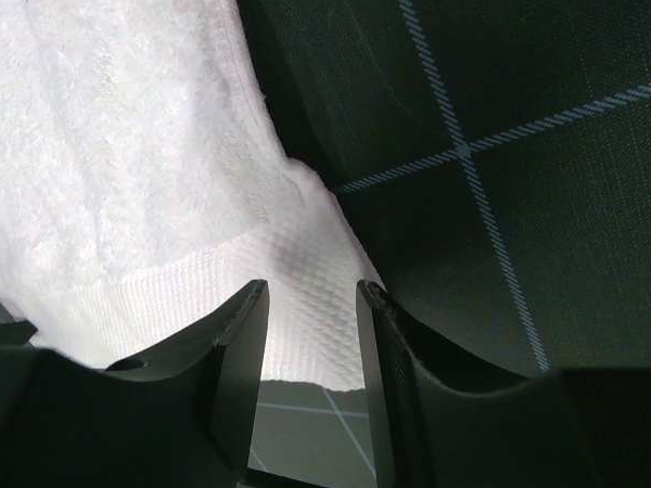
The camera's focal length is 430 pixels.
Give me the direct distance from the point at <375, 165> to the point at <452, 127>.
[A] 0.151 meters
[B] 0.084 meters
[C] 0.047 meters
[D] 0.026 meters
D
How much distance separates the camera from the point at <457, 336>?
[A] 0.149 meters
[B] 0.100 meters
A
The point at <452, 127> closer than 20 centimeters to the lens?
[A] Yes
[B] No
A
